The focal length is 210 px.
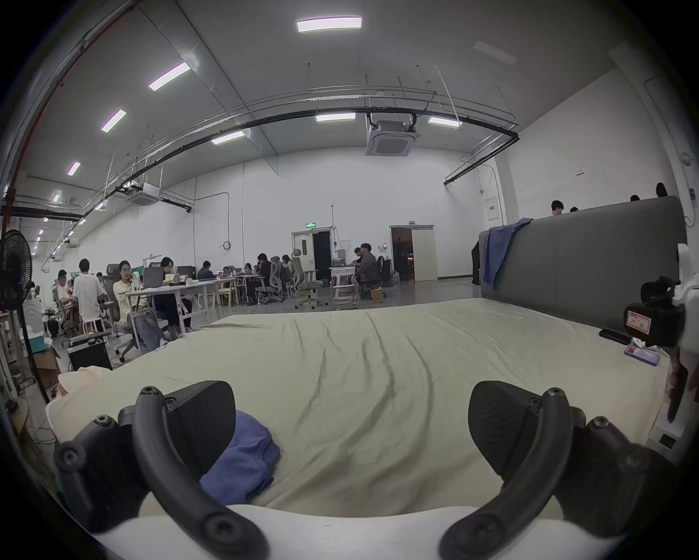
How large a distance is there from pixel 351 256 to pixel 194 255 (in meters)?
6.511

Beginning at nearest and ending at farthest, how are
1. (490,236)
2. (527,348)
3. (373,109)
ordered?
(527,348)
(490,236)
(373,109)

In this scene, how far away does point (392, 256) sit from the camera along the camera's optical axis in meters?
7.255

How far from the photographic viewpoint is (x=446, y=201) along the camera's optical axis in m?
7.071

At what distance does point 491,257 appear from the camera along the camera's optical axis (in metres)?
1.196

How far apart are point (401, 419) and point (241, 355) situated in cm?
62.8

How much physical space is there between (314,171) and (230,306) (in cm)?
545.6

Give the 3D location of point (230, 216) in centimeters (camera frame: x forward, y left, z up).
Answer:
(693.9, 459.8, 249.4)

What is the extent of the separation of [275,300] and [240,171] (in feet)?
18.838

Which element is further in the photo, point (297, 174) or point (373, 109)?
point (297, 174)

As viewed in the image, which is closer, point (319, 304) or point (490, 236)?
point (490, 236)

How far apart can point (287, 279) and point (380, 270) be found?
226.2cm

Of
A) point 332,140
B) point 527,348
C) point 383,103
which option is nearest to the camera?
point 527,348

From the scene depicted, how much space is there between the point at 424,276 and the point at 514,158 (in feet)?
19.433

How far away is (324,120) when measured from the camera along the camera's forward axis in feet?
16.557

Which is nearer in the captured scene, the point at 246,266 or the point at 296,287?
the point at 296,287

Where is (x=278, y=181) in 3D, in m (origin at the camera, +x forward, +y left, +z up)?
(6.907, 2.649, 3.702)

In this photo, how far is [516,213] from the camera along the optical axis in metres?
5.773

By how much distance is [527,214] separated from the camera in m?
5.326

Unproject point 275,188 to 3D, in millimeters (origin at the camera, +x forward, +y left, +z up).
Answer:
(6924, 2758, 3428)

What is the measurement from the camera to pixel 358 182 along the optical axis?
6979mm

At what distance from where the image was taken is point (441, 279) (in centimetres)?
737.0

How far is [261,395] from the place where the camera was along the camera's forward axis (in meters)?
0.454
